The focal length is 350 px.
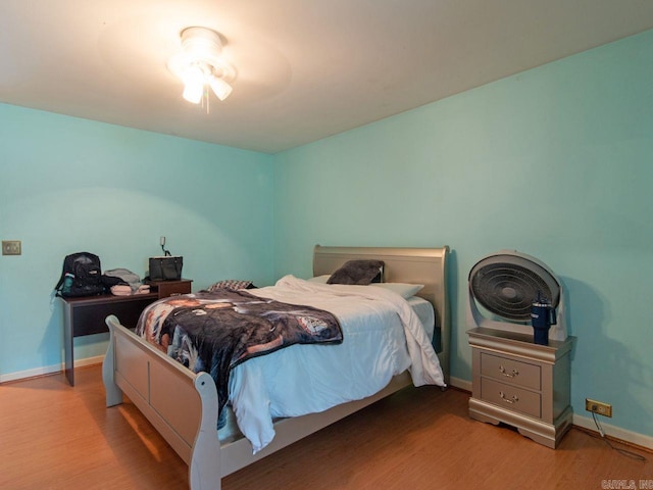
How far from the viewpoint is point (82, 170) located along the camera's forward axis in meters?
3.48

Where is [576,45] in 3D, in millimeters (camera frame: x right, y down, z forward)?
(1591, -1267, 2238)

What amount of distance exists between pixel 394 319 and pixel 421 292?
726mm

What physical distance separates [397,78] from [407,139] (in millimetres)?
760

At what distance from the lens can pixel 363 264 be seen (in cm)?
338

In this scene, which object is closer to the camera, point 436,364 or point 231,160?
point 436,364

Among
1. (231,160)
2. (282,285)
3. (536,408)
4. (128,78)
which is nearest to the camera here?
(536,408)

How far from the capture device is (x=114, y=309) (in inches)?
138

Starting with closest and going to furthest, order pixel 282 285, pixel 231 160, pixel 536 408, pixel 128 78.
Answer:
pixel 536 408, pixel 128 78, pixel 282 285, pixel 231 160

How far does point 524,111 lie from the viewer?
2.58m

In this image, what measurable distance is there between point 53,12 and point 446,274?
305 cm

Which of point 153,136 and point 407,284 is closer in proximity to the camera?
point 407,284

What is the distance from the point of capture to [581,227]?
2334 mm

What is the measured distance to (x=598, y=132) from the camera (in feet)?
7.42

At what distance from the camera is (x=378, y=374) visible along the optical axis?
2.22 metres

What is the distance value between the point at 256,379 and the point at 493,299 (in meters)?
1.70

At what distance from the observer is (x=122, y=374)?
2.50 metres

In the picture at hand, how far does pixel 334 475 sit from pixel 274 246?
3.41 metres

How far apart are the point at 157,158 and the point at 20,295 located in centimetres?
184

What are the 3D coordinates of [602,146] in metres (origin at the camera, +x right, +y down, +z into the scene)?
(1.76, -0.63, 2.25)

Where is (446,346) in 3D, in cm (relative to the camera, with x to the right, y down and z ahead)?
(100, 85, 294)

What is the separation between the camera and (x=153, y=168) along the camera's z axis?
155 inches

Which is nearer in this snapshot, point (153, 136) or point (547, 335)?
point (547, 335)
